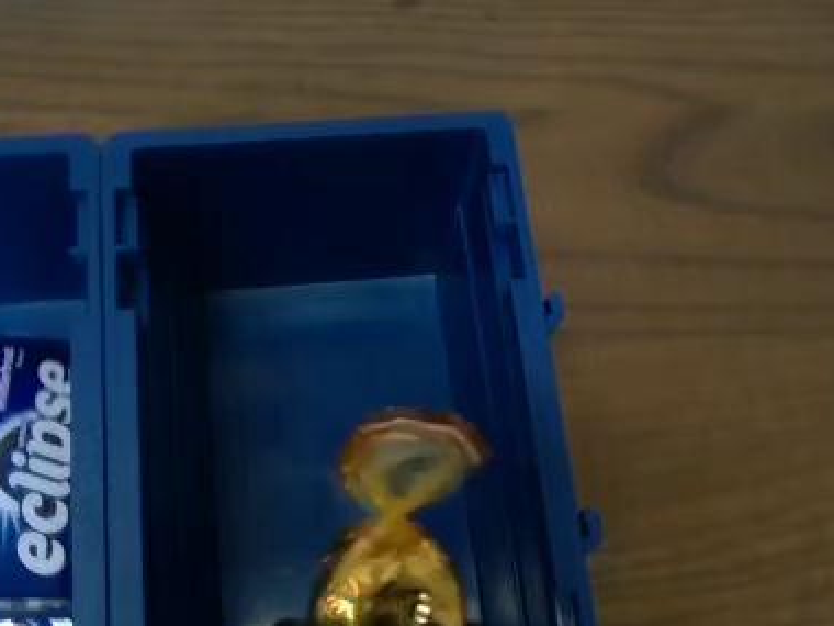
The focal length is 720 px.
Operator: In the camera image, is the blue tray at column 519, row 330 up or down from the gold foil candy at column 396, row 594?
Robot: Up.
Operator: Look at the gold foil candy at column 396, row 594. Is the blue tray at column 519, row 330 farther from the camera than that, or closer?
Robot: Farther.
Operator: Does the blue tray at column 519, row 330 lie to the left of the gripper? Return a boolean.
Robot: False
